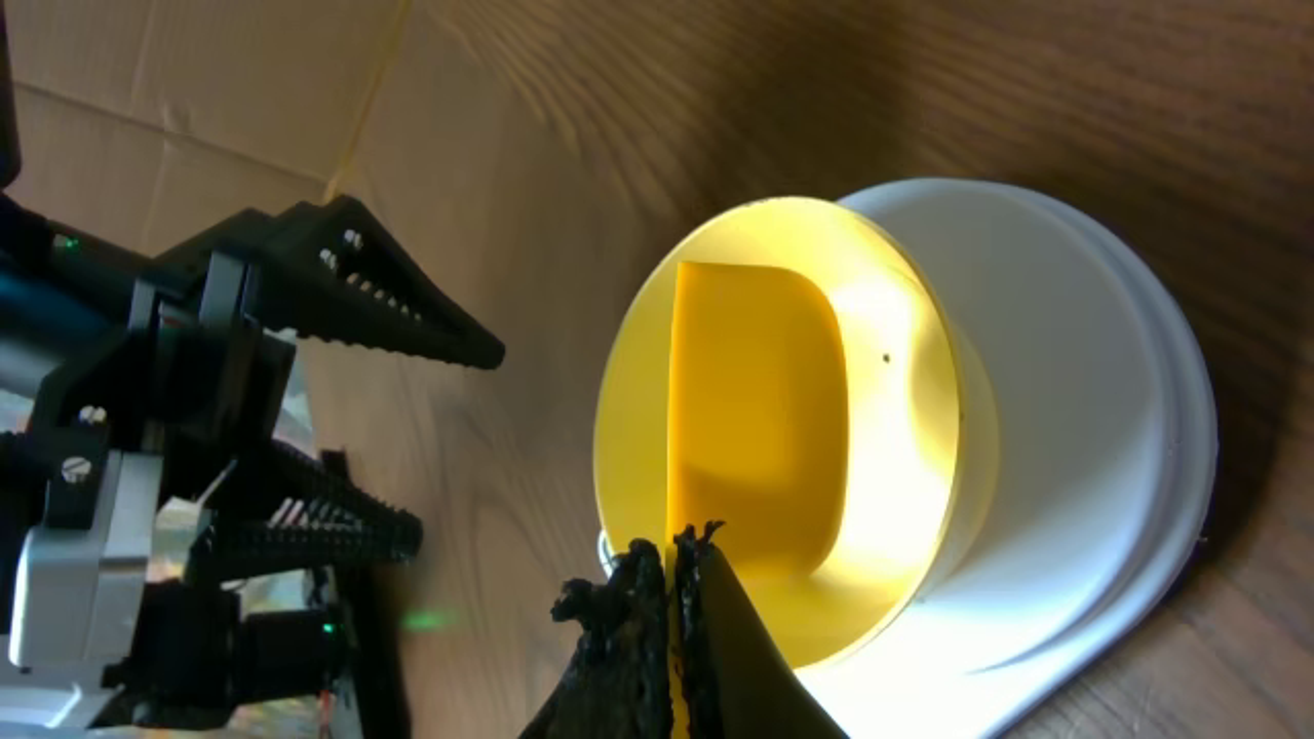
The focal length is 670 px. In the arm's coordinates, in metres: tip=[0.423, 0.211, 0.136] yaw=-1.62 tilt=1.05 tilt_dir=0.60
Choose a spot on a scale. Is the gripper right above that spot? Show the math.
Scale: at (1060, 308)
Where the gripper would land: (887, 608)
Offset right in the image ≈ 0.036 m
Offset up in the image ≈ 0.068 m
Image right, in the arm's axes = (cos(yaw), sin(yaw)) = (cos(-1.62), sin(-1.62)) = (-0.049, -0.999)
Image up, in the arm's axes = (-sin(yaw), cos(yaw)) = (0.999, -0.049)
Move = offset right × image right + offset up × image up = 0.036 × (-0.049, -0.999) + 0.068 × (0.999, -0.049) = (0.066, -0.039) m
New position = tip + move = (0.423, 0.211) + (0.066, -0.039) = (0.489, 0.172) m
Length of the move = √(0.066² + (-0.039)²) = 0.077 m
Lined up (within 0.02 m)? 0.077 ≥ 0.02, so no
